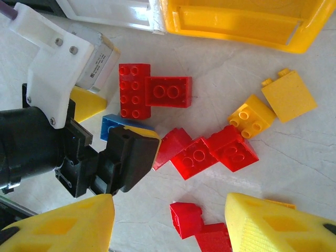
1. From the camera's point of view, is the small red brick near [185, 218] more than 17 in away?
Nope.
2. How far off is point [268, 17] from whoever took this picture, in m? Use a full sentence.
Along the camera's viewing axis, point [268, 17] is 0.154 m out.
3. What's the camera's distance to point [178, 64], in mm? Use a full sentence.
The estimated depth of point [178, 64] from the camera is 230 mm.
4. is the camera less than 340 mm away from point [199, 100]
Yep.
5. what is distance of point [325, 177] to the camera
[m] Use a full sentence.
The estimated depth of point [325, 177] from the camera is 0.203 m.
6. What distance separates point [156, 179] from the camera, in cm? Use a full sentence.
From the lens, point [156, 179] is about 27.8 cm away.
